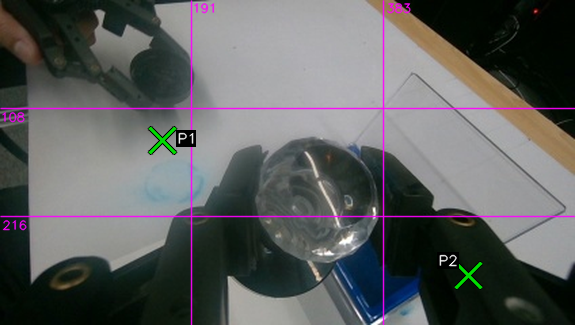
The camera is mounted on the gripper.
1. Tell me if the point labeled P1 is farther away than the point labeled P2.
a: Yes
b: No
a
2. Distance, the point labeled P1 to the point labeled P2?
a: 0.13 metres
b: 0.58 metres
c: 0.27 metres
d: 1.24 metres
c
